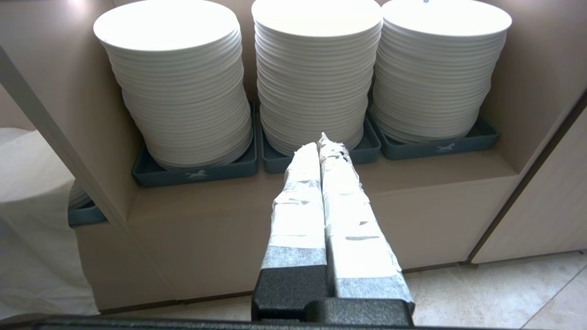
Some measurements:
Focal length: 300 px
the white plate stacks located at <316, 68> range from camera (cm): 49.1
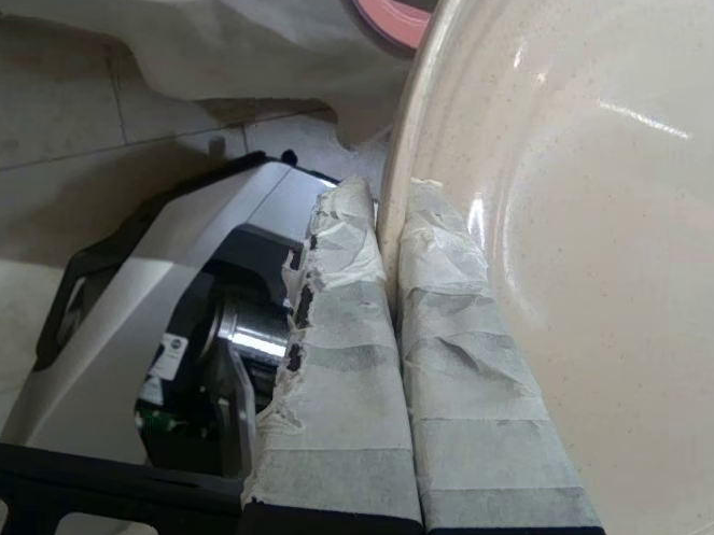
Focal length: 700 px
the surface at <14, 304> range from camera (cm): 97.7
